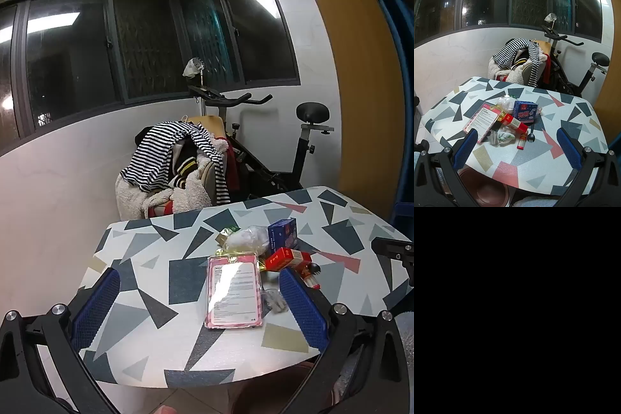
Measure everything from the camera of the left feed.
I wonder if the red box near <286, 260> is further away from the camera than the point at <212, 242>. no
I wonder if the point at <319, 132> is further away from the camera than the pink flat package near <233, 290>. yes
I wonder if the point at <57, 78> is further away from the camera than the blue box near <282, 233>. yes
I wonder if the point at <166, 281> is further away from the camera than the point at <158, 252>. no
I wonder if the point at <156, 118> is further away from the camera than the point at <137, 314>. yes
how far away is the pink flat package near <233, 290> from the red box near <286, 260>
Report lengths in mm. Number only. 117
